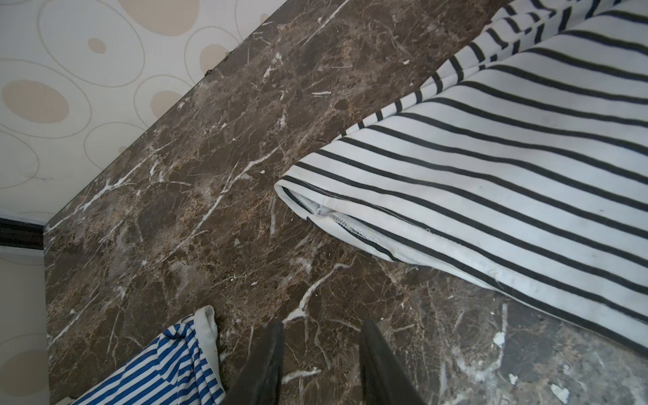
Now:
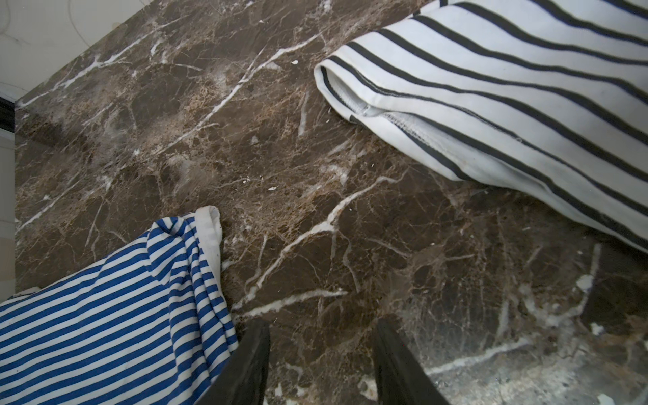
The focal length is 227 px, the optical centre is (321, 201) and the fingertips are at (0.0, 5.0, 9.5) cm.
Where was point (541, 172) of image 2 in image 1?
[447, 254]
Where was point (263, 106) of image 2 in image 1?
[241, 211]
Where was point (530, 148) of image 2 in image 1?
[437, 236]
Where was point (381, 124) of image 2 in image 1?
[329, 224]
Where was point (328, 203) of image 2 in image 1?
[298, 292]
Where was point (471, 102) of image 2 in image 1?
[391, 202]
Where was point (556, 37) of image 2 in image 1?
[445, 142]
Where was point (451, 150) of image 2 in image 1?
[382, 241]
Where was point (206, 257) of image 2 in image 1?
[205, 355]
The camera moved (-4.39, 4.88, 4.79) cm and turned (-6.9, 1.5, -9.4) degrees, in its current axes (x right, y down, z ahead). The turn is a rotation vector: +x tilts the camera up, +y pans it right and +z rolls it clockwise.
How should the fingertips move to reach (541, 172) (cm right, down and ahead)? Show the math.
Same point in image 1: (447, 254)
Lens distortion: small
Without the rotation = (447, 254) rotated by (6.9, -1.5, 9.4) degrees = (429, 244)
Disparity in x = 429 - 541 = -112 px
Pixels from centre = 429 - 321 = 108 px
Depth = (focal length × move right - pixels from centre × move ahead) / disparity = (227 × (-4.39) - 108 × 4.79) / (-112) = (-996.53 - 517.32) / (-112) = -1513.85 / (-112) = 13.5 cm
Right of the camera = (x - centre x) × depth / focal length = (541 - 321) × 13.5 / 227 = 13.1 cm
Down from the camera = (y - centre y) × depth / focal length = (172 - 201) × 13.5 / 227 = -1.7 cm
From the fingertips = (right, down, depth) - fingertips = (13.1, -1.7, 13.5) - (0.0, 5.0, 9.5) = (13.1, -6.7, 4.0) cm
If I closed now, would that point be between the fingertips? no
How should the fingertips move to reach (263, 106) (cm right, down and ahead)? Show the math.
Same point in image 1: (241, 211)
Lens distortion: small, but non-square pixels can throw off triangulation
Estimated depth ≈ 21.7 cm
Right of the camera ≈ -5.5 cm
Down from the camera ≈ -8.6 cm
From the fingertips = (right, down, depth) - fingertips = (-5.5, -8.6, 21.7) - (0.0, 5.0, 9.5) = (-5.5, -13.6, 12.2) cm
If I closed now, would that point be between the fingertips? no
